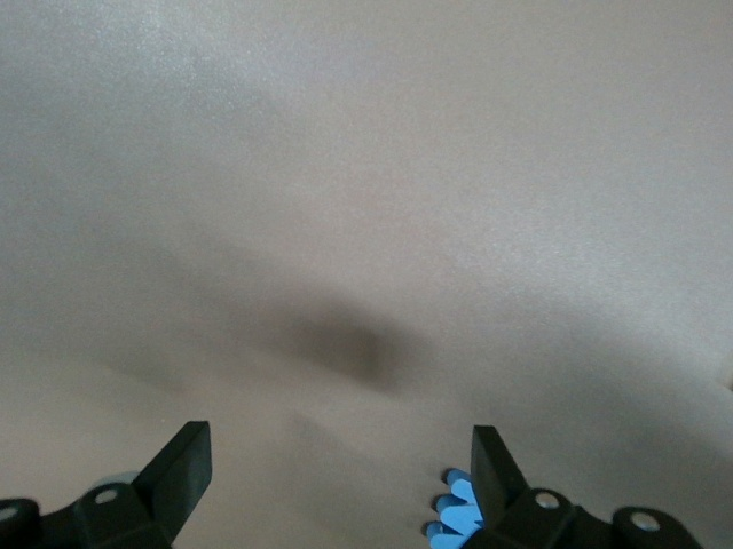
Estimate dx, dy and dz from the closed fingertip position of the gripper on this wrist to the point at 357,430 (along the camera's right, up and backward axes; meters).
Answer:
(0.005, -0.005, -0.034)

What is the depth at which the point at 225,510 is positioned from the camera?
0.203 metres

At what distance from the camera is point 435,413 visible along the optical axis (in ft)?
0.651

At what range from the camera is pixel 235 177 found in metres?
0.174

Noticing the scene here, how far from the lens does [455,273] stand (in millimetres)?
186

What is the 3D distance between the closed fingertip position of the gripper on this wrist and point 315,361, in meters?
0.040

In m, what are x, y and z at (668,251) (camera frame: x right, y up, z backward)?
(0.128, 0.012, -0.189)

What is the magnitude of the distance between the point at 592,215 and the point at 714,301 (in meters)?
0.070

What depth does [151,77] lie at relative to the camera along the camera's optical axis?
0.165 meters

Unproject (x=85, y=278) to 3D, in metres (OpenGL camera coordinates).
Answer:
(-0.115, 0.000, -0.178)

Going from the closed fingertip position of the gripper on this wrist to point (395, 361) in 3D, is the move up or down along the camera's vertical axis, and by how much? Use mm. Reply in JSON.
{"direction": "up", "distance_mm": 26}

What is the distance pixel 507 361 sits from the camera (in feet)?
0.641

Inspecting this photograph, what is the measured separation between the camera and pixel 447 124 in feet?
0.572

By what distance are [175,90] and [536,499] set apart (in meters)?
0.179

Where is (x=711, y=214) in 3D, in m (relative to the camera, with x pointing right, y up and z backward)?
(0.145, 0.028, -0.187)

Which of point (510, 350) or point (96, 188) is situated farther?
point (510, 350)

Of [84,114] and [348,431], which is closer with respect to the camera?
[84,114]

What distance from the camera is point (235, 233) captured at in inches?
7.03

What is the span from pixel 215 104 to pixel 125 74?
0.034 m

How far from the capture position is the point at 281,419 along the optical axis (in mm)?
195

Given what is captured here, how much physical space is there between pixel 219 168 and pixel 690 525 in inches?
10.83

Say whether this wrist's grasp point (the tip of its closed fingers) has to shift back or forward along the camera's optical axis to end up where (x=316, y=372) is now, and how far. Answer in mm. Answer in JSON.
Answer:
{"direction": "forward", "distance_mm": 28}

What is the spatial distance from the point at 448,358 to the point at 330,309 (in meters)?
0.056

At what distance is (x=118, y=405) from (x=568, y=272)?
202 millimetres
